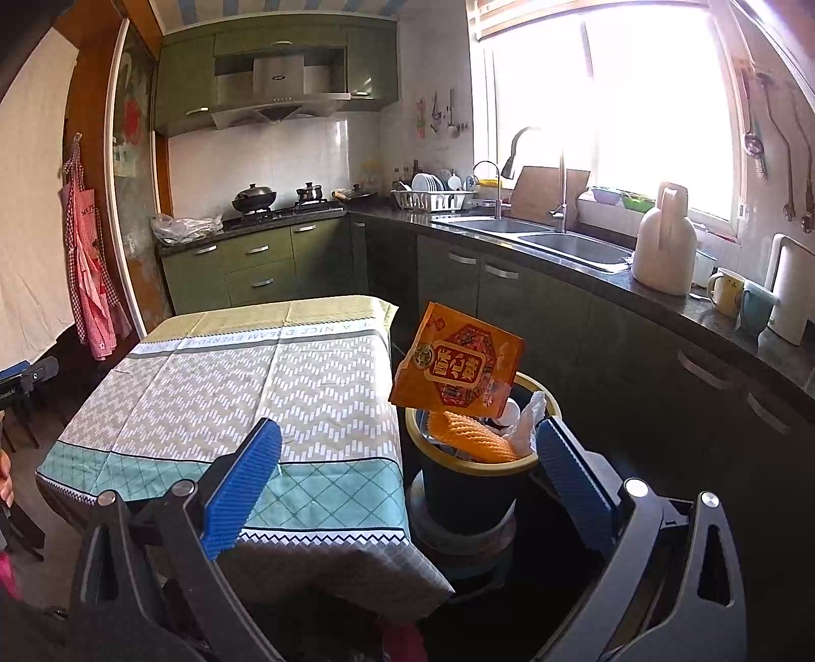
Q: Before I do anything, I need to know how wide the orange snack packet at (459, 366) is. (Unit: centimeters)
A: Somewhere near 11 cm.
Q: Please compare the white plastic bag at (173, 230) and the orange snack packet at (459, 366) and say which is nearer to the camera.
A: the orange snack packet
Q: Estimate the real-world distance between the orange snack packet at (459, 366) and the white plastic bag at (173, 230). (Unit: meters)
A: Around 1.98 m.
